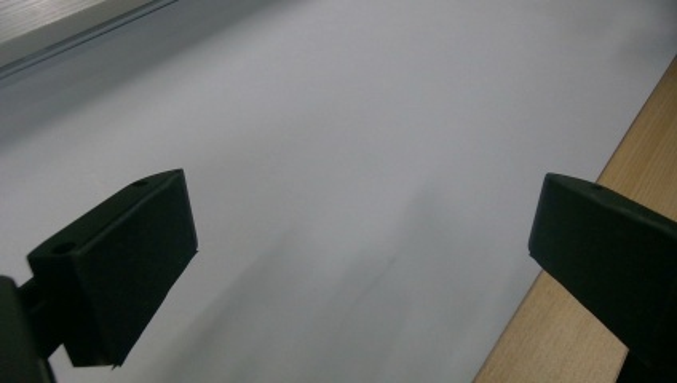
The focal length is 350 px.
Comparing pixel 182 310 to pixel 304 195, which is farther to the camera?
pixel 304 195

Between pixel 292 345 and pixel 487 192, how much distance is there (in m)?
0.103

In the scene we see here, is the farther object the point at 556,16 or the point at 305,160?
the point at 556,16

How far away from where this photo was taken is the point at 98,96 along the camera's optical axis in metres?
0.165

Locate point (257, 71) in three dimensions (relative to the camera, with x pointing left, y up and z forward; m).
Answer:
(0.042, 0.063, 0.182)

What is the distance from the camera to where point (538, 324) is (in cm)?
12.5

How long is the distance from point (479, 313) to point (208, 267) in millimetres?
100

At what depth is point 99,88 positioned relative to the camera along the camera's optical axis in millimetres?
167

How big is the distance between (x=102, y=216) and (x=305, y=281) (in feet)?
0.243

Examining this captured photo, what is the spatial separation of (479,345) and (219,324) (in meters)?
0.089

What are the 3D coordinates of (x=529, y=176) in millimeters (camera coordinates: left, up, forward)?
(-88, 7, 160)

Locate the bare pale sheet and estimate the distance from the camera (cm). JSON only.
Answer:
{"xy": [336, 128], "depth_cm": 16.6}

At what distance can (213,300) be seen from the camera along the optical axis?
0.394 ft

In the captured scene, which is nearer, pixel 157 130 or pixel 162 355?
pixel 162 355

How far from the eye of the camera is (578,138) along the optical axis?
0.175m

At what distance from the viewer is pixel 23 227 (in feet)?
0.423

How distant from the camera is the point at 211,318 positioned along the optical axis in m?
0.117

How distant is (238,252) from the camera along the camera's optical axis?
5.11 inches
